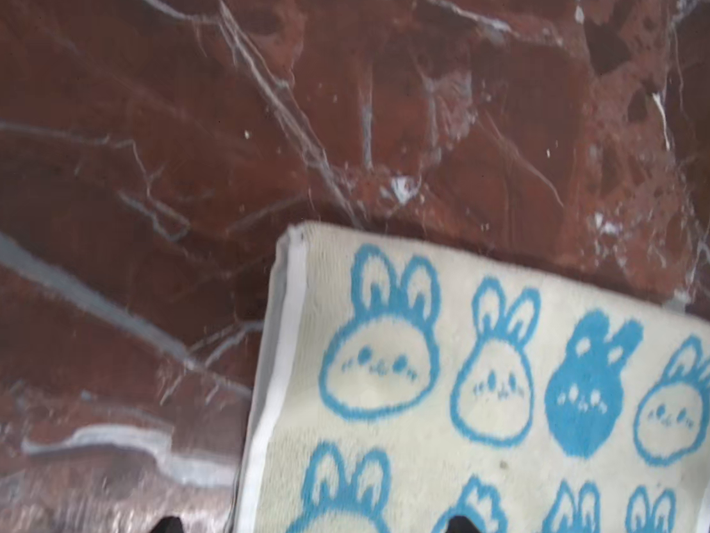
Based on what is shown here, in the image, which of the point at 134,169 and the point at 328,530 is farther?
the point at 328,530

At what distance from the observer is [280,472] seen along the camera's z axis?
159 millimetres

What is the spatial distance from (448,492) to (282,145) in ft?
0.505

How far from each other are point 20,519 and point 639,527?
0.933 feet

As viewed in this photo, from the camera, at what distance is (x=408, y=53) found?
0.185 metres

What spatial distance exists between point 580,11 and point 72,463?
0.911ft

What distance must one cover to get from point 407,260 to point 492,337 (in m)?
0.054

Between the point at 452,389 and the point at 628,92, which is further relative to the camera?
the point at 628,92

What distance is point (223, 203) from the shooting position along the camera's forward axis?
15.5 cm

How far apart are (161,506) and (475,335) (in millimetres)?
140

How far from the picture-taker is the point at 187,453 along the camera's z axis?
15.0 centimetres

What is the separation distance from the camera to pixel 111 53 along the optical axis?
141 millimetres

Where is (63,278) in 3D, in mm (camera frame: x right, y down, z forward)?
(-97, 4, 134)

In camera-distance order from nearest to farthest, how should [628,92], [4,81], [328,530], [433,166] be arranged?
[4,81] → [328,530] → [433,166] → [628,92]

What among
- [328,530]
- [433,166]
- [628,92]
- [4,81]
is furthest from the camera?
[628,92]

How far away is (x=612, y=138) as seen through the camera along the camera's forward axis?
0.230 meters

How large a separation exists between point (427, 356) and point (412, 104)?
0.321 feet

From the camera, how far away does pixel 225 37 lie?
6.13 inches

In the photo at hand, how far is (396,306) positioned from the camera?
0.172 metres

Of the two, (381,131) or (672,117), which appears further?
(672,117)

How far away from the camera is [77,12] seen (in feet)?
0.450

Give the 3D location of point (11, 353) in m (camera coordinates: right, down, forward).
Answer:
(-0.111, 0.026, 0.128)

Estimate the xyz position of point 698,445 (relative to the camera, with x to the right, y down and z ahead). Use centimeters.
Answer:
(18.5, 9.2, 24.8)
